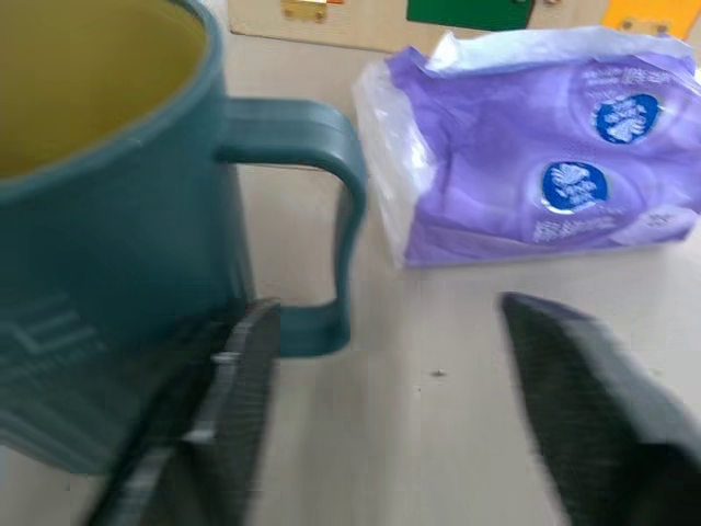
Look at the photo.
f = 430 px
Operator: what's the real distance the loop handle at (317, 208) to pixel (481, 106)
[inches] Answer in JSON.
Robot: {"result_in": 2.8}
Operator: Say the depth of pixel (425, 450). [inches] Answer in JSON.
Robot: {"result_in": 4.6}
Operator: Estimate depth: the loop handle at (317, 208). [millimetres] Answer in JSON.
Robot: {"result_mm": 173}
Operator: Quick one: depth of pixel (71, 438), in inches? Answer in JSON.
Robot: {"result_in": 3.5}
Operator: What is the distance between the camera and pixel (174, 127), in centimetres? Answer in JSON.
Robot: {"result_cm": 6.0}
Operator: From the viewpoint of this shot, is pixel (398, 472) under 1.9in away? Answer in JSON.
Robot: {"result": false}
